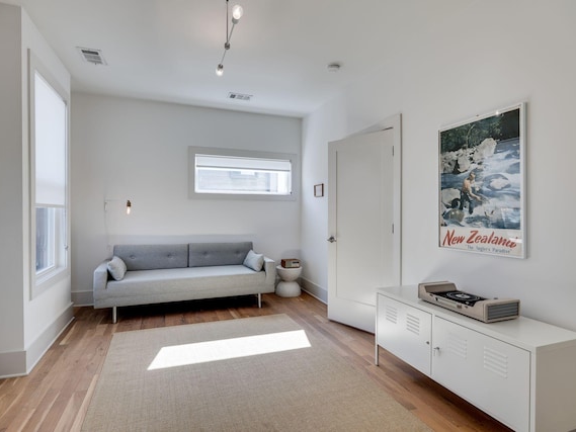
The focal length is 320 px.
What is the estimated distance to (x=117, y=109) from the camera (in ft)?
14.0

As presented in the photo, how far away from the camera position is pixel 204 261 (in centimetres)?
453

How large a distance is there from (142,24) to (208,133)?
218 centimetres

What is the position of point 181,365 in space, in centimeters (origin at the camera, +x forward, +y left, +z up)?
(258, 86, -122)

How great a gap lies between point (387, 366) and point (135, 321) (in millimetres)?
2754

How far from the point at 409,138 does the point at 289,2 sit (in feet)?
5.04

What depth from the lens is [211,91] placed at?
13.3ft

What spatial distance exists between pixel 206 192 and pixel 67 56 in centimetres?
225

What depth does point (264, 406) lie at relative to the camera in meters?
2.05

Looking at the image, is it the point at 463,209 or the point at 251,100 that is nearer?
the point at 463,209

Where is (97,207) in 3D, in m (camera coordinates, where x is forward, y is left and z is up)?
(4.20, 2.53, 0.11)

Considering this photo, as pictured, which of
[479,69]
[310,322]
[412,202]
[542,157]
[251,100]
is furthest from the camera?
[251,100]

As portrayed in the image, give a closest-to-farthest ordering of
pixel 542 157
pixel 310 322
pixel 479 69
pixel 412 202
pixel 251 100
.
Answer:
pixel 542 157 → pixel 479 69 → pixel 412 202 → pixel 310 322 → pixel 251 100

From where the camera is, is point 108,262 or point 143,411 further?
point 108,262

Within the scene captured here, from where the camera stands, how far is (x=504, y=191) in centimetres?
213

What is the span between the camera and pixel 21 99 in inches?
95.0

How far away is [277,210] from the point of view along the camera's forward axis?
5130 mm

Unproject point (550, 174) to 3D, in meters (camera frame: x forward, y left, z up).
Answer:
(1.89, -1.52, 0.24)

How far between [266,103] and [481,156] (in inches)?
119

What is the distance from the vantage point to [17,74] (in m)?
2.38

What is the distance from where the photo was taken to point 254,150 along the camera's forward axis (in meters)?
4.98

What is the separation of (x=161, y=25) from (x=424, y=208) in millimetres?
2678

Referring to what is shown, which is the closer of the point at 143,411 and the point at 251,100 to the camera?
the point at 143,411
